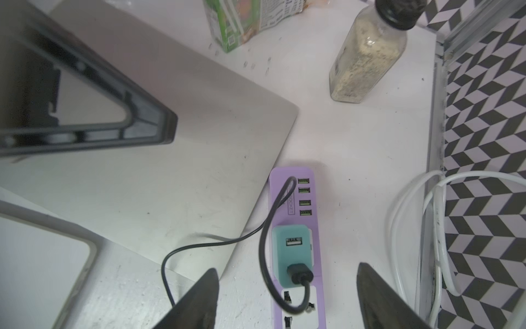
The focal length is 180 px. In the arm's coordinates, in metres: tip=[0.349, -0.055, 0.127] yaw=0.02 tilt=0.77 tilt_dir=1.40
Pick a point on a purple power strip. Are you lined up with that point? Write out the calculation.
Purple power strip: at (278, 219)
Spot straight below the gripper: (258, 251)
Offset right in the picture ≈ 0.017 m
Offset up in the picture ≈ 0.031 m
Picture right, in the arm's axes = (cos(yaw), sin(yaw)) = (cos(0.02), sin(0.02)) = (1.000, 0.020)
Picture up, in the arm's axes = (-sin(yaw), cos(yaw)) = (-0.020, 1.000)
Move = offset right · picture right + offset up · picture up = 0.017 · (1.000, 0.020) + 0.031 · (-0.020, 1.000) = (0.016, 0.031) m
Target = tip + move = (0.349, -0.055) + (0.016, 0.031) = (0.365, -0.024) m
Length of the move = √(0.016² + 0.031²) = 0.035 m
Lined up (within 0.02 m)? 0.035 ≥ 0.02, so no
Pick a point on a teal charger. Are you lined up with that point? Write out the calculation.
Teal charger: at (292, 251)
Spot straight below the gripper: (258, 251)
Offset right in the picture ≈ 0.024 m
Offset up in the picture ≈ 0.005 m
Picture right, in the arm's axes = (cos(yaw), sin(yaw)) = (cos(0.02), sin(0.02)) = (1.000, 0.020)
Picture up, in the arm's axes = (-sin(yaw), cos(yaw)) = (-0.020, 1.000)
Move = offset right · picture right + offset up · picture up = 0.024 · (1.000, 0.020) + 0.005 · (-0.020, 1.000) = (0.024, 0.005) m
Target = tip + move = (0.349, -0.055) + (0.024, 0.005) = (0.373, -0.050) m
Length of the move = √(0.024² + 0.005²) = 0.025 m
Lined up (within 0.02 m)? 0.025 ≥ 0.02, so no
